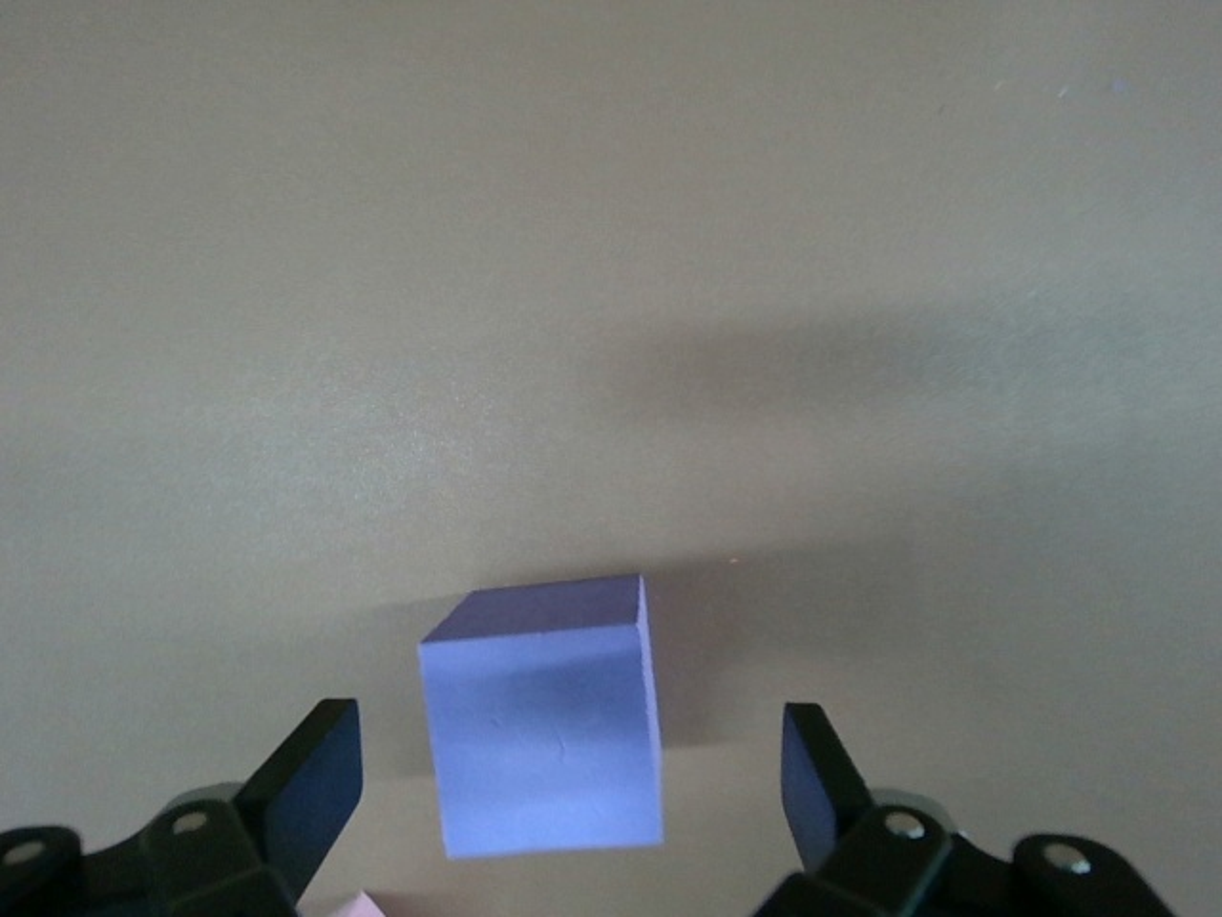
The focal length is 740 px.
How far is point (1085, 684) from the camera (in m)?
0.25
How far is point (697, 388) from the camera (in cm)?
24.5
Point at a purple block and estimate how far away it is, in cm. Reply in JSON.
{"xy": [537, 673], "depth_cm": 19.3}
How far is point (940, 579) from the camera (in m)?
0.25
